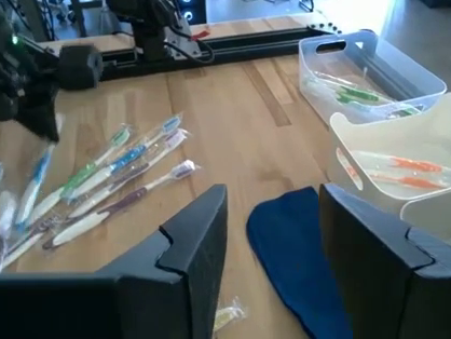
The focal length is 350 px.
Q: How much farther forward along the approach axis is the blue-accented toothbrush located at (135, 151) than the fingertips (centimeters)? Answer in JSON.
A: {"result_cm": 33.6}
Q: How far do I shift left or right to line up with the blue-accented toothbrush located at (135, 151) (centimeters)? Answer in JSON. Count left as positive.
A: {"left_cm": 16.0}
